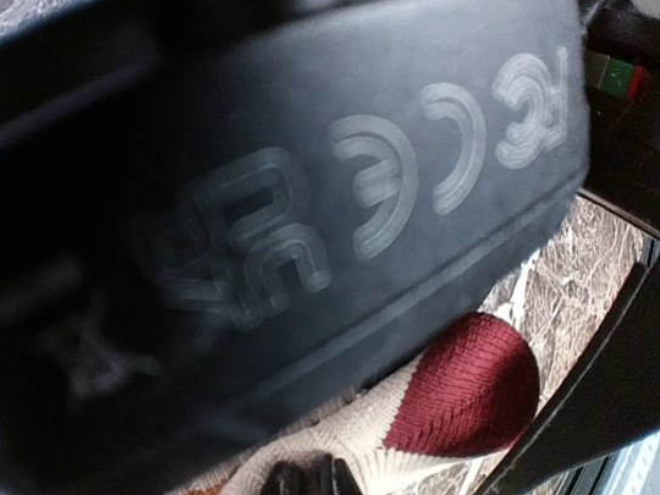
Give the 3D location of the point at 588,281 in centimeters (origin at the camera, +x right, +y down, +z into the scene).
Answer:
(13.0, 1.7, 18.4)

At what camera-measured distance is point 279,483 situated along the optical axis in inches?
2.90

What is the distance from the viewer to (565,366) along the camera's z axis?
0.168 metres

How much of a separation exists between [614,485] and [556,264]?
0.155 meters

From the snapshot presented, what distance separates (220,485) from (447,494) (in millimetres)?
88

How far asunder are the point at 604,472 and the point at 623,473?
26 mm

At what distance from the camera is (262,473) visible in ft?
0.284

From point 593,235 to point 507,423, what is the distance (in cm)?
14.1

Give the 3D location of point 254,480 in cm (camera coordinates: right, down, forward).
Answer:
(-1.7, 5.4, 8.5)

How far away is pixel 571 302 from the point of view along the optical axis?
0.571 ft

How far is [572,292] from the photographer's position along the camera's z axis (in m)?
0.175

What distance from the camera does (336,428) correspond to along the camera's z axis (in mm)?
96

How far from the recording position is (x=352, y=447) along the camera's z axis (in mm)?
93

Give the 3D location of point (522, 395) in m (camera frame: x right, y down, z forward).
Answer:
(0.050, 0.038, 0.097)

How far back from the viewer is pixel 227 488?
86 millimetres

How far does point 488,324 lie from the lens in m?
0.099
